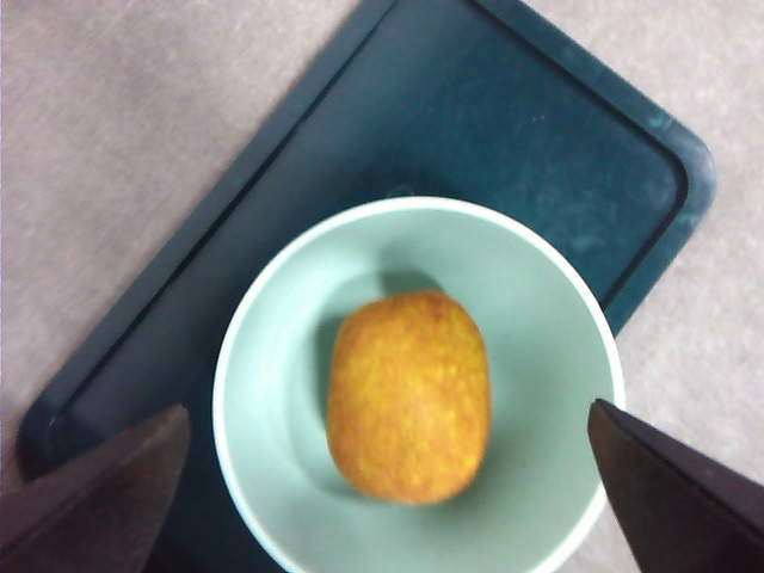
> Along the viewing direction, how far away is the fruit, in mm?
Close to 171 millimeters.
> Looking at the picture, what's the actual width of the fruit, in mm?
Something like 55 millimeters.
